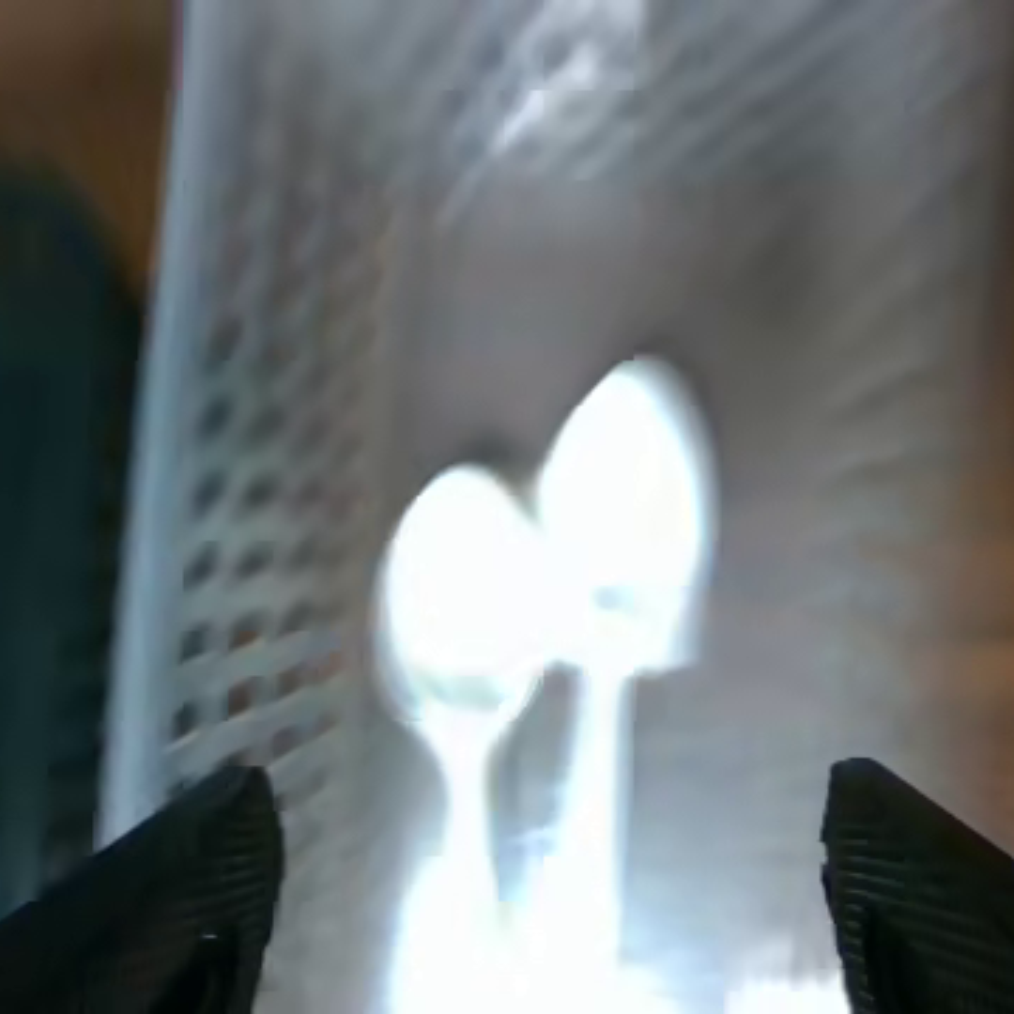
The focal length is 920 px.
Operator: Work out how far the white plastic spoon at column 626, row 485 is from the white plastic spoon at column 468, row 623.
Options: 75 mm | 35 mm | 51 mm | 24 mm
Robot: 51 mm
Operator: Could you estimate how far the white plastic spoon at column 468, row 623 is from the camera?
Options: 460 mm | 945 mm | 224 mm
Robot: 224 mm
